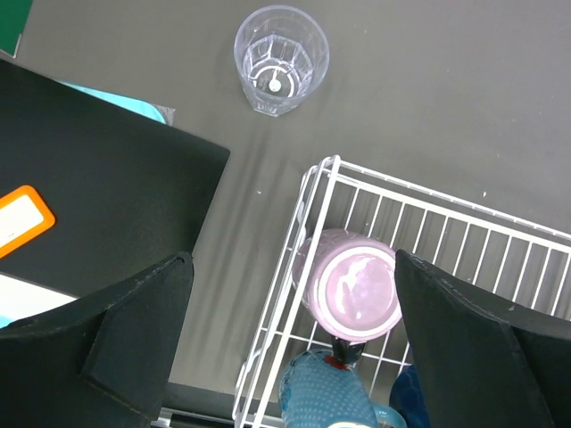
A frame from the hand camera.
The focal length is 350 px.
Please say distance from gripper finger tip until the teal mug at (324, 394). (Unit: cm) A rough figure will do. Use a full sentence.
The gap from the gripper tips to the teal mug at (324, 394) is around 18 cm.

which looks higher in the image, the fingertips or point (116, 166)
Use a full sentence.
In the image, point (116, 166) appears higher than the fingertips.

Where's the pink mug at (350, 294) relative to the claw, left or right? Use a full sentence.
Horizontally, the pink mug at (350, 294) is offset from the gripper to the right.

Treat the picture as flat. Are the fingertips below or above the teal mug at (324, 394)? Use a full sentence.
In the picture, the fingertips are above the teal mug at (324, 394).

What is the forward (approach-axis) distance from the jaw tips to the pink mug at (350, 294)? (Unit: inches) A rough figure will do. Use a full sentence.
Projected onto the approach axis, the distance from the fingertips to the pink mug at (350, 294) comes to 2 in.

